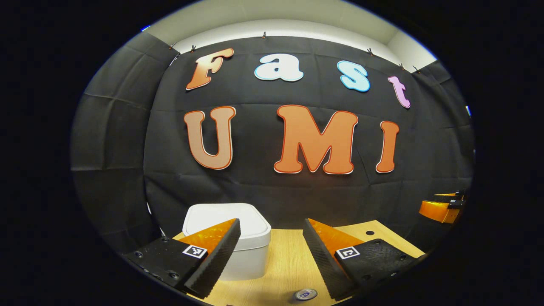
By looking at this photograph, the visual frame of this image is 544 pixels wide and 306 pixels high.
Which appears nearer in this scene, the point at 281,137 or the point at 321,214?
the point at 281,137

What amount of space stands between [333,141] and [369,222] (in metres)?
0.696

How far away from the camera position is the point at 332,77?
0.520 meters

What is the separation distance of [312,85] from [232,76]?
0.395m

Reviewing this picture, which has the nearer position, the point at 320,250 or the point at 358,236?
the point at 320,250

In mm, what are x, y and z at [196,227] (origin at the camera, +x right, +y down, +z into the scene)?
(-185, 193, 254)

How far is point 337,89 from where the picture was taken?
526mm

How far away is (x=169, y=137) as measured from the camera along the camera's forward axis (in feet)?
1.910

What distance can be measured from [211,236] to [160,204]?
0.874 m

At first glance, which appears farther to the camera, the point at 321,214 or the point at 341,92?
the point at 321,214

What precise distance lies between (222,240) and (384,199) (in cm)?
92.9

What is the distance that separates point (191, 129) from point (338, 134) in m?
0.700

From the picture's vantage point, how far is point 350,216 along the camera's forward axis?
64.0 centimetres

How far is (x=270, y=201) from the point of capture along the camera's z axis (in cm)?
63.3

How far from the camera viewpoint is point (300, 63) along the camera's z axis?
1.705ft

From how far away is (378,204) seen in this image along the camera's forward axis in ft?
2.002

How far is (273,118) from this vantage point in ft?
1.816

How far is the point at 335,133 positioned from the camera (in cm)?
54.1

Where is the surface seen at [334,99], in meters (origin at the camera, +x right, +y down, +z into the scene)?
(0.287, -0.310, 0.532)

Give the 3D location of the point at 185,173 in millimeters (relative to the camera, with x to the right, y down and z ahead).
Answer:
(-476, 93, 628)

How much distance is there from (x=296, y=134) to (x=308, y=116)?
0.106 metres
